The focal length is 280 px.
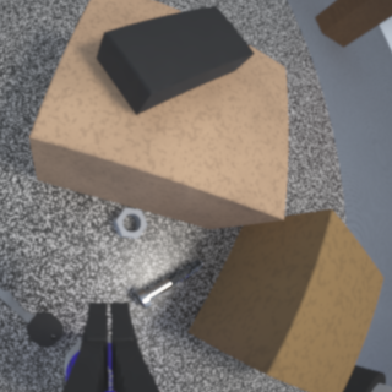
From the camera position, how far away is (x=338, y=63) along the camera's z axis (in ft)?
7.215

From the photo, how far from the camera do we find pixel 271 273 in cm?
17.7

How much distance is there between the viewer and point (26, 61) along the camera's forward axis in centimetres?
17.7

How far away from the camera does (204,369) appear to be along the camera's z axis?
207 mm

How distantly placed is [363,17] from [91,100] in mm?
2832

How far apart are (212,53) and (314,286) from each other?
0.131 metres

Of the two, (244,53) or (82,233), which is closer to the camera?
(244,53)

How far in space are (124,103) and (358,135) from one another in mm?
2433

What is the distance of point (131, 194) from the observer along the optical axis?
0.162 m

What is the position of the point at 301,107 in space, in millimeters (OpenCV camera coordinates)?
(132, -105, 320)

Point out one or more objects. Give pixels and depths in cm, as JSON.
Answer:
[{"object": "box", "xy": [170, 55], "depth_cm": 11.2}, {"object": "nut", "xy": [136, 217], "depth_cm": 19.4}, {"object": "key", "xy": [35, 322], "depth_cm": 15.0}, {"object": "bolt", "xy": [165, 284], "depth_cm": 19.0}]

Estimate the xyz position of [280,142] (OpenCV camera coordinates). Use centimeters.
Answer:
(5.1, -3.1, 16.4)

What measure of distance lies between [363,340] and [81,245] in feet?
0.723

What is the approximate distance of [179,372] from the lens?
0.196 meters

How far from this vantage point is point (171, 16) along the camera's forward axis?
11.8 centimetres

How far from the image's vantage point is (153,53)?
109 mm
